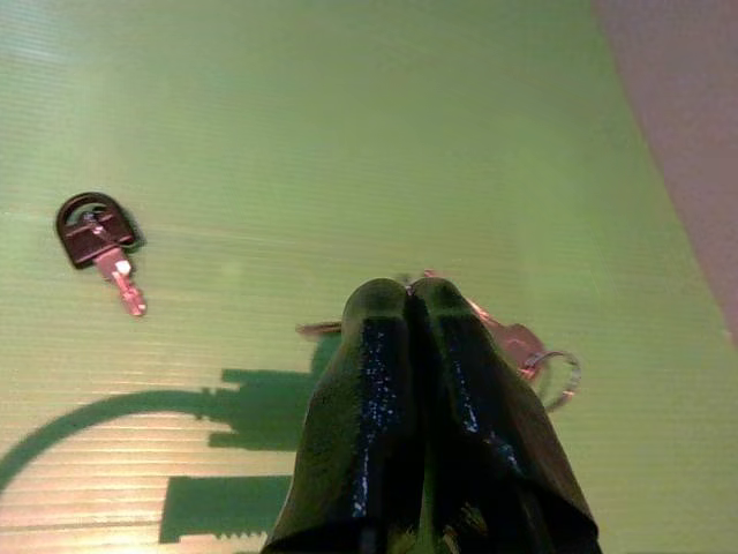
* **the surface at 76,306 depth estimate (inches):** 5
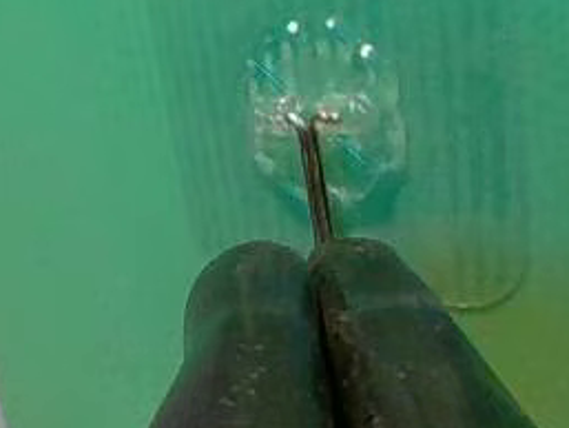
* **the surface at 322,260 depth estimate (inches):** 4
